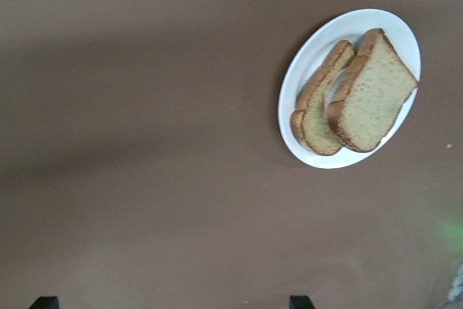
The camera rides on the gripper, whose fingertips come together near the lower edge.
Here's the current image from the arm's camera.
1. How far forward must the end effector still travel before its fingertips draw even with the plate at x=350, y=26? Give it in cm. Roughly is fine. Don't use digits.
thirty-five centimetres
2. Should the end effector go left or right so it's aligned with the plate at x=350, y=26?
right
